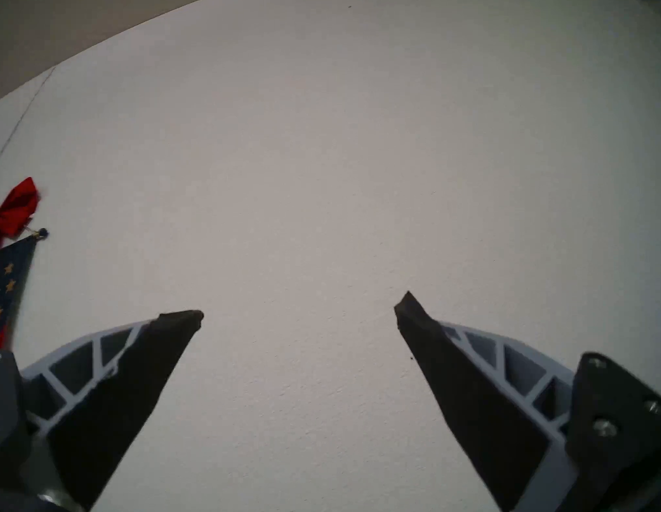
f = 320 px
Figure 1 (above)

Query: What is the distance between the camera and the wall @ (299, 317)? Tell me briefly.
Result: 42.8 centimetres or so.
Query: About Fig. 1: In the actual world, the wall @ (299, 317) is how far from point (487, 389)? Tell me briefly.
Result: Just about 36.9 centimetres.
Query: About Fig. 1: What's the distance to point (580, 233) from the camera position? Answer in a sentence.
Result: It's roughly 43.2 centimetres from the lens.
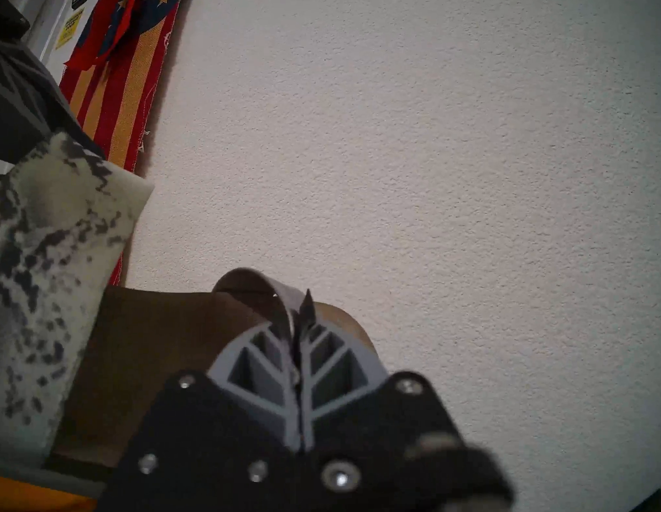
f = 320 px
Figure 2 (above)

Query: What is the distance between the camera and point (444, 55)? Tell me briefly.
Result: Depth: 24.9 centimetres.
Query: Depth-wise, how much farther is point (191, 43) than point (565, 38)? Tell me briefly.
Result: Estimated 16.4 centimetres.
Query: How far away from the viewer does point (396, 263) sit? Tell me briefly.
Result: Somewhere near 24.8 centimetres.
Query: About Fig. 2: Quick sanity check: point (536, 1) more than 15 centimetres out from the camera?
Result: yep
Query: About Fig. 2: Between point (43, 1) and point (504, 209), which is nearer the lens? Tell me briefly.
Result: Closer: point (504, 209)
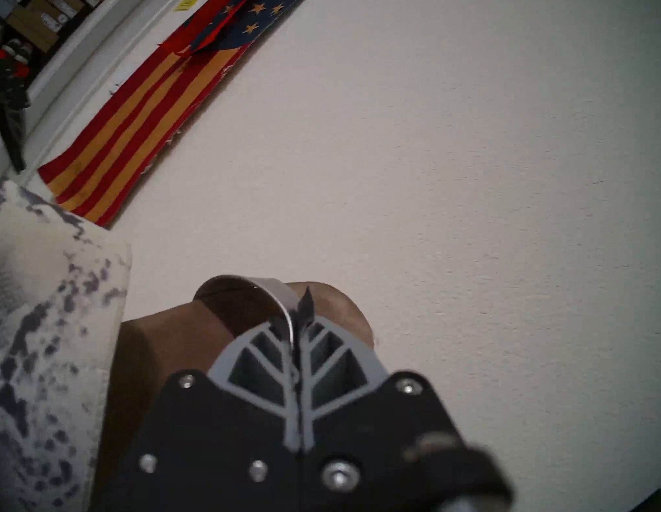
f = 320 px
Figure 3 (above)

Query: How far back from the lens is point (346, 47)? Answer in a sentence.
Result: I'd estimate 44.6 centimetres.
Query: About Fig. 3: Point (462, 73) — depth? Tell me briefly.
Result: 35.9 centimetres from the camera.
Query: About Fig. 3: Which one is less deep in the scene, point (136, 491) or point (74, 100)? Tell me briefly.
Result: Should be point (136, 491).
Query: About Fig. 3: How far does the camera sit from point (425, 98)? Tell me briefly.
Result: 36.4 centimetres, roughly.
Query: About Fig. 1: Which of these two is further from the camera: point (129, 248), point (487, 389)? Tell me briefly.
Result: Point (129, 248), I'd say.
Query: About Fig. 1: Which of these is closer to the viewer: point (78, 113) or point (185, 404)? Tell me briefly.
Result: Point (185, 404), it seems.
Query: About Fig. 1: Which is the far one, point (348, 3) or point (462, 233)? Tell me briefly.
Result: Farther: point (348, 3)
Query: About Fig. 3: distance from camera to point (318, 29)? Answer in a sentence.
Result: It's about 48.8 centimetres away.
